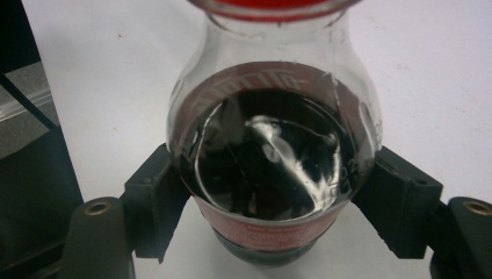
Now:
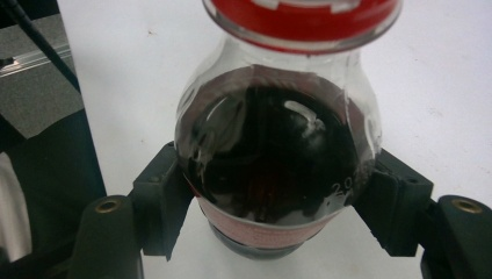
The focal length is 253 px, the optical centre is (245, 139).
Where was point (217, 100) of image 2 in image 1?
moved
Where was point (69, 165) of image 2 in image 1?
[43, 177]
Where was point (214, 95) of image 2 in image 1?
moved
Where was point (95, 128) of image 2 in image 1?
[65, 122]
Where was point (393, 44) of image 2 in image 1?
[354, 17]
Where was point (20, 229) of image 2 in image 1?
out of view
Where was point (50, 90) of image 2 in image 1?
[35, 134]
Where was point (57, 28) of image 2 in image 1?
[42, 75]
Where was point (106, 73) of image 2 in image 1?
[76, 74]
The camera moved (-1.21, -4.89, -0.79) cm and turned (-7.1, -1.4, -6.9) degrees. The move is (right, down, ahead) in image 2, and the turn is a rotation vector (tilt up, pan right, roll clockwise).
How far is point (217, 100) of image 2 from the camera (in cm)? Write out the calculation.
Same point in image 1: it moved, so can't triangulate
Depth ≈ 6.9 cm
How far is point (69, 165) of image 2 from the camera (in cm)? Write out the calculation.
Same point in image 1: (43, 177)
Lens distortion: small
With the camera's turn undone = (43, 177) rotated by (7.1, 1.4, 6.9) degrees = (53, 122)
Disparity in y = 122 − 165 = -43 px
Pixels from centre = 122 − 139 = -17 px
Depth = (focal length × move down − pixels from centre × move ahead) ÷ disparity = (253 × (-4.89) − (-17) × (-0.79)) ÷ (-43) = (-1237.17 − 13.43) ÷ (-43) = -1250.6 ÷ (-43) = 29.1 cm
